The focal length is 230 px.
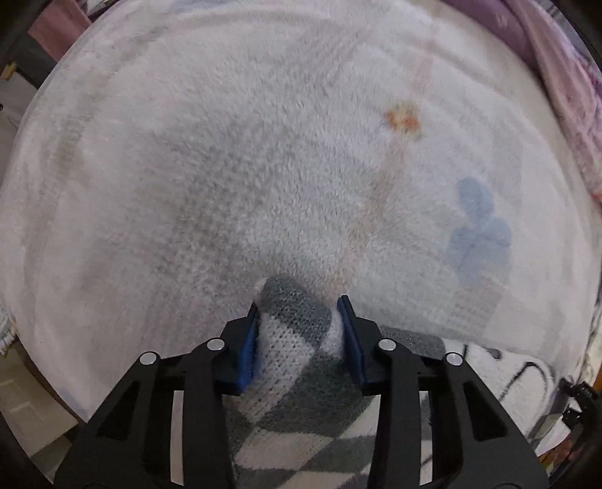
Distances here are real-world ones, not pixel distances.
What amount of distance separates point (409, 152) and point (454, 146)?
0.049 meters

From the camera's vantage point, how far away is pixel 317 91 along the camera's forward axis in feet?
0.467

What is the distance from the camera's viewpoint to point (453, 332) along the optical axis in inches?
5.64

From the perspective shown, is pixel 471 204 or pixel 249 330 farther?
pixel 471 204

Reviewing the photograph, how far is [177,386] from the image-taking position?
6.5 cm

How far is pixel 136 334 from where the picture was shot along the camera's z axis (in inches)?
5.47

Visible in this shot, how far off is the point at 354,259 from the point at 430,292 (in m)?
0.062

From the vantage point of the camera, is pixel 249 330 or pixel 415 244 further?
pixel 415 244

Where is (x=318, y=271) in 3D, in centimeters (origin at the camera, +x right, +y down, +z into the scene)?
(1.0, 1.7, 14.0)

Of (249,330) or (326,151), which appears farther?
(326,151)

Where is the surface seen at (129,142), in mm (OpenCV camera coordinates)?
(-142, -83, 137)

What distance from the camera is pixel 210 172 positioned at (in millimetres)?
139

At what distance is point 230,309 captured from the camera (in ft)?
0.460

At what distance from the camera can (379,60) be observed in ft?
0.477

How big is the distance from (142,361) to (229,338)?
0.129 feet

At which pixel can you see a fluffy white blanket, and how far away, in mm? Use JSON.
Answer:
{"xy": [245, 181], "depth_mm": 139}

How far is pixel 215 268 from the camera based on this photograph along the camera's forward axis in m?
0.139

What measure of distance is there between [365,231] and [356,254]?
0.050 ft
